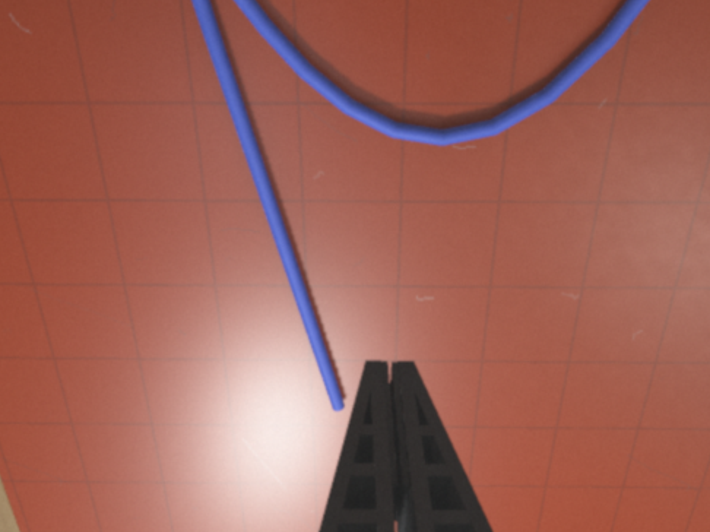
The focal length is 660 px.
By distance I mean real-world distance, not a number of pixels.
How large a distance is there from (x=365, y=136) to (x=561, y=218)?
3.15 inches

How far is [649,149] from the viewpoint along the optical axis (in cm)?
23.6

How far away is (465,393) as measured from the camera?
290mm

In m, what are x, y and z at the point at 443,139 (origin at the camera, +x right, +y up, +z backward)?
(0.031, 0.044, -0.230)

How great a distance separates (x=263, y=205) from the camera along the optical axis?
244 mm

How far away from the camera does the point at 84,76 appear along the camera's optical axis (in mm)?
228

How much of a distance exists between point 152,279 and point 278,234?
0.057 metres

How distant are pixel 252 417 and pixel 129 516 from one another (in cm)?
9.3

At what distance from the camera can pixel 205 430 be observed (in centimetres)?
30.3

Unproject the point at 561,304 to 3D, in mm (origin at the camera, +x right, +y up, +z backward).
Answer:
(83, -16, -267)

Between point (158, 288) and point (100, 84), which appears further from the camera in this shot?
point (158, 288)

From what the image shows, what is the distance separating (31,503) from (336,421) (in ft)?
0.527

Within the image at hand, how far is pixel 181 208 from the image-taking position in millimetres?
250

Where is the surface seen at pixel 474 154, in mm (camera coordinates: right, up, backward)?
(43, 40, -238)

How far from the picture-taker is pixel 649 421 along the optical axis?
0.970 feet

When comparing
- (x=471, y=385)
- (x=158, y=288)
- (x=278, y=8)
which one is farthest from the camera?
(x=471, y=385)

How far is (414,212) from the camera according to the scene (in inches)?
9.82

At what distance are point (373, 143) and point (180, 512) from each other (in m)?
0.210

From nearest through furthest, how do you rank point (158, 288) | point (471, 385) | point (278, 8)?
point (278, 8) → point (158, 288) → point (471, 385)

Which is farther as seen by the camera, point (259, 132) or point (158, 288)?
point (158, 288)

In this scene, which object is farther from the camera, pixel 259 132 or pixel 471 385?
pixel 471 385

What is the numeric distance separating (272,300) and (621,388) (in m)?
0.155

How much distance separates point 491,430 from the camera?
300mm
